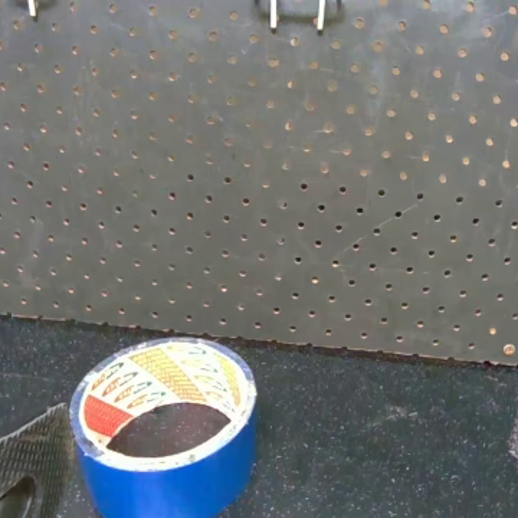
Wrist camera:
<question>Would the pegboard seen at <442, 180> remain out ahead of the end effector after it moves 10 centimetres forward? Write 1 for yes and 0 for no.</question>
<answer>1</answer>
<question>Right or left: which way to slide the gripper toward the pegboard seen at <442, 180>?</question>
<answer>That's right.</answer>
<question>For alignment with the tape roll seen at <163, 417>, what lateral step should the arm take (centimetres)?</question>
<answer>Just about 8.3 centimetres to the left.</answer>
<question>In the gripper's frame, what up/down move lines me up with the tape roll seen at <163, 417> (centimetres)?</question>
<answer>It's 14.5 centimetres down.</answer>
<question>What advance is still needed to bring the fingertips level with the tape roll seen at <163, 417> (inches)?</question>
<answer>Around 5.2 inches forward.</answer>
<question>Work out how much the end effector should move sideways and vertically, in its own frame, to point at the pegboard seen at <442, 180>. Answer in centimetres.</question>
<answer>Move 9.2 centimetres to the right and 2.4 centimetres down.</answer>
